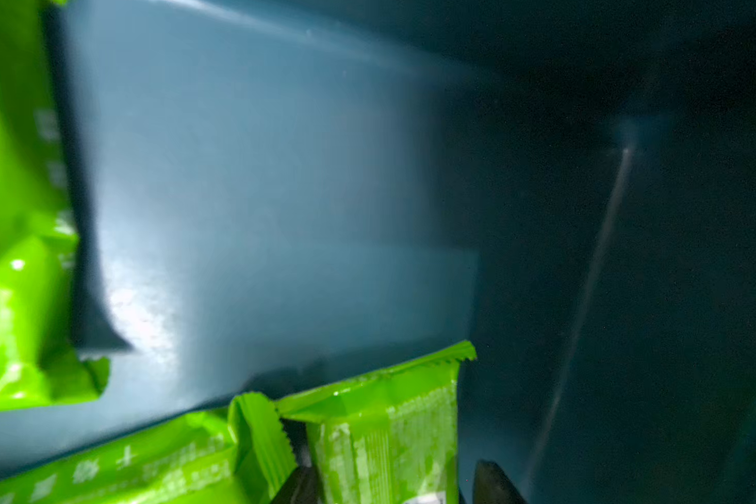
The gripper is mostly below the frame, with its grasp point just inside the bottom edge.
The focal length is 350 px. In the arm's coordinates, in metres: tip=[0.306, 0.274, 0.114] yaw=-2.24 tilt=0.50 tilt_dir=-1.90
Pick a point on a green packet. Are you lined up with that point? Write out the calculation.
Green packet: at (378, 498)
Spot straight below the gripper: (389, 478)
Offset right in the picture: about -0.003 m
Offset up in the picture: about -0.005 m
Picture right, in the arm's axes = (cos(yaw), sin(yaw)) = (cos(-2.24), sin(-2.24)) = (-0.620, -0.784)
Picture up, in the arm's axes = (-sin(yaw), cos(yaw)) = (0.784, -0.620)
Move = offset right * picture right + offset up * picture up = -0.003 * (-0.620, -0.784) + (-0.005) * (0.784, -0.620) = (-0.002, 0.005) m
Target = tip + move = (0.306, 0.274) + (-0.002, 0.005) = (0.304, 0.279) m
Length of the move = sqrt((-0.002)^2 + 0.005^2) = 0.005 m
Lined up (within 0.02 m)? 0.005 < 0.02, so yes
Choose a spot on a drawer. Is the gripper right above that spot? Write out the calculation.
Drawer: at (275, 198)
Spot straight below the gripper: (389, 478)
Offset right in the picture: about -0.022 m
Offset up in the picture: about 0.071 m
Picture right, in the arm's axes = (cos(yaw), sin(yaw)) = (cos(-2.24), sin(-2.24)) = (-0.620, -0.784)
Picture up, in the arm's axes = (-sin(yaw), cos(yaw)) = (0.784, -0.620)
Move = offset right * picture right + offset up * picture up = -0.022 * (-0.620, -0.784) + 0.071 * (0.784, -0.620) = (0.069, -0.027) m
Target = tip + move = (0.306, 0.274) + (0.069, -0.027) = (0.375, 0.247) m
Length of the move = sqrt(0.069^2 + (-0.027)^2) = 0.074 m
Lined up (within 0.02 m)? 0.074 >= 0.02, so no
